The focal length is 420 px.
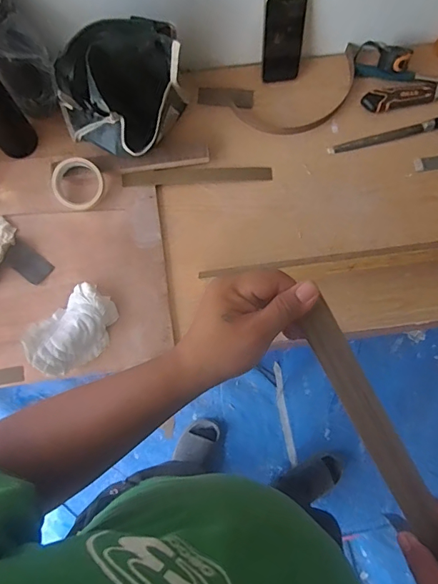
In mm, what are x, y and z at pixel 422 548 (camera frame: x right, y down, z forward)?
(172, 216, 344)

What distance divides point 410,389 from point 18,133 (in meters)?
1.31

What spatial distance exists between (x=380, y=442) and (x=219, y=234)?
583 millimetres

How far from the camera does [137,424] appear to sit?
0.37 meters

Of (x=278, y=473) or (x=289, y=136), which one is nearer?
(x=289, y=136)

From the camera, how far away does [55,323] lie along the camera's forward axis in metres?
0.79

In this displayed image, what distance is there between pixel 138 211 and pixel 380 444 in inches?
25.43

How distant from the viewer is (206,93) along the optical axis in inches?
36.26

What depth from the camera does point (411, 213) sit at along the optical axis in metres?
0.85

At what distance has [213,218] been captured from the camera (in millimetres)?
875

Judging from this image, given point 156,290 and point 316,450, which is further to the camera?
point 316,450

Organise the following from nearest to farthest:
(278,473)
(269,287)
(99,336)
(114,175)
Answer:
(269,287) < (99,336) < (114,175) < (278,473)

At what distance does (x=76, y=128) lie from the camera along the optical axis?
0.87 m

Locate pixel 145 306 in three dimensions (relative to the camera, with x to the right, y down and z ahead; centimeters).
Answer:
(-14.3, 2.9, 82.2)

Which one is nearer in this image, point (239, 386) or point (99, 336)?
point (99, 336)

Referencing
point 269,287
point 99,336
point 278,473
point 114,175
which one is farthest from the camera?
point 278,473

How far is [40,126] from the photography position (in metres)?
0.89

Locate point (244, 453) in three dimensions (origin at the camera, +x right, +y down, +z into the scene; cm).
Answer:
(8.3, 52.0, 133.0)

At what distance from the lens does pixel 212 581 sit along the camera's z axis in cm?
24.0

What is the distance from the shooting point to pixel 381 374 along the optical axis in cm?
139.5

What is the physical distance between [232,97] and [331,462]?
101.2 cm

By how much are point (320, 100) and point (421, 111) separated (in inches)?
8.22

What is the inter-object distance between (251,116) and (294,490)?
1033 millimetres
